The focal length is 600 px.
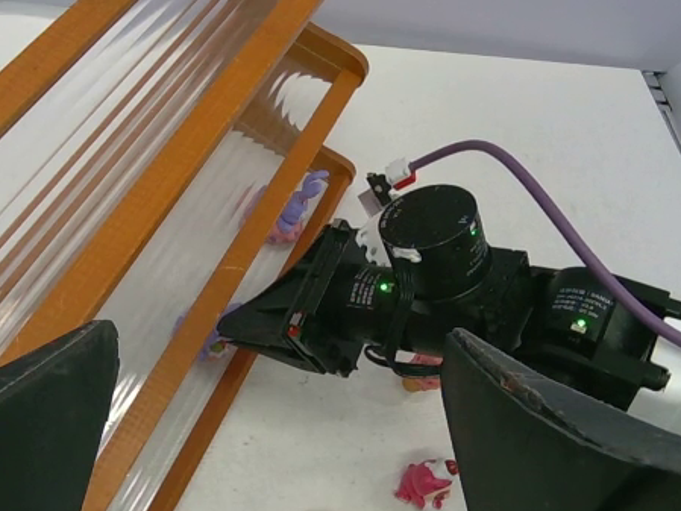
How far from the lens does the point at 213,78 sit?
0.339 meters

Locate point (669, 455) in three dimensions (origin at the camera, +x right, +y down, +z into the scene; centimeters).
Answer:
(3.9, 2.4, 7.3)

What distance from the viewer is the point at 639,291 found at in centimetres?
33.7

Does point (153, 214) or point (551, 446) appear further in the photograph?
point (153, 214)

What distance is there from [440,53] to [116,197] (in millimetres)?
658

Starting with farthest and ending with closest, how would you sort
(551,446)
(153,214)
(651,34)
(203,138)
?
1. (651,34)
2. (203,138)
3. (153,214)
4. (551,446)

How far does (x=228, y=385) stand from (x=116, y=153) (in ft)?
0.923

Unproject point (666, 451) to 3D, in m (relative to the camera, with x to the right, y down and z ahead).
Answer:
(0.041, 0.024, 0.076)

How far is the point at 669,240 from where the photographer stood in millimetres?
827

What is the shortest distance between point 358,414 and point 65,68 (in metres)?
0.399

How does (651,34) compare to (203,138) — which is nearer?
(203,138)

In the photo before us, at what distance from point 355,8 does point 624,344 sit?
0.594 m

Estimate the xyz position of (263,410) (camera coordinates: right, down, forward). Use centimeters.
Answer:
(-7.1, 14.1, 53.9)

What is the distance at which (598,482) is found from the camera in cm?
7.3

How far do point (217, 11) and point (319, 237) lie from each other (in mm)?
169

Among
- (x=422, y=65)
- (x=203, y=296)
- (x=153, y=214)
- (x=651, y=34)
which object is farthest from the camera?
(x=651, y=34)

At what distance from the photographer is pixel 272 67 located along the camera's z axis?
0.345 meters

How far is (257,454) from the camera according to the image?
20.45 inches

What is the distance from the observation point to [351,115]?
28.86 inches

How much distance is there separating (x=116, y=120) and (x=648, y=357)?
11.85 inches

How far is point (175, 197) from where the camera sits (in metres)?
0.286

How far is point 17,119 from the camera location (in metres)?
0.273

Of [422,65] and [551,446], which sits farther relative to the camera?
[422,65]
